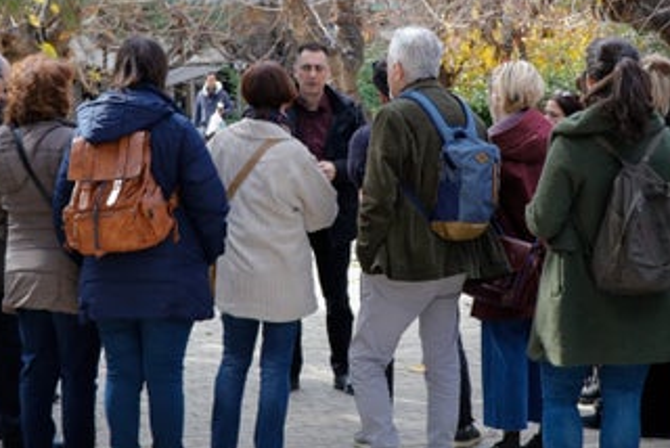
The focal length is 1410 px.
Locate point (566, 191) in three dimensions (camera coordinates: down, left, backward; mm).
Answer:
(-119, -845, -5168)

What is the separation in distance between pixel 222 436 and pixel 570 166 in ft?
7.32

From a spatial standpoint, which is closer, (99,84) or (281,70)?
(281,70)

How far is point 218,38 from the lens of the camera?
25328mm

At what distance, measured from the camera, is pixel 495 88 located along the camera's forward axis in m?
6.42

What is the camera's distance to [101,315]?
18.2 feet

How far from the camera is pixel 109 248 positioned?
5442 millimetres

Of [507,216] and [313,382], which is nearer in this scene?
[507,216]

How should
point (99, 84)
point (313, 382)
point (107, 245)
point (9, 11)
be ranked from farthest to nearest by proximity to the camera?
1. point (99, 84)
2. point (313, 382)
3. point (9, 11)
4. point (107, 245)

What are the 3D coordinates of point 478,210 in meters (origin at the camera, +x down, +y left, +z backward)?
(-0.06, -0.58, -5.72)

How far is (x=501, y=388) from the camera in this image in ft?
20.9

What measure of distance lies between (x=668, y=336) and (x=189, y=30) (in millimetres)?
18193

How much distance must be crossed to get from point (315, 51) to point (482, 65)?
972 cm

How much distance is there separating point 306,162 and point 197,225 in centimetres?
74

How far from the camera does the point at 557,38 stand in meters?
15.9

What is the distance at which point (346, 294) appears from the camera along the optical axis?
27.0ft

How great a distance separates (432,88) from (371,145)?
37 centimetres

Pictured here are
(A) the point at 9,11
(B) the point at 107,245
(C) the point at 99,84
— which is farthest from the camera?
(C) the point at 99,84

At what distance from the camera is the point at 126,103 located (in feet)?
18.1

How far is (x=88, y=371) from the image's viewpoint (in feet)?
19.9

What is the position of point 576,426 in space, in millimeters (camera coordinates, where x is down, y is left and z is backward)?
(764, -914, -5366)

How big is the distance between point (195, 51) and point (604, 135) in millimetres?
23308

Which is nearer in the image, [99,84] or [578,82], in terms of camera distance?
[578,82]
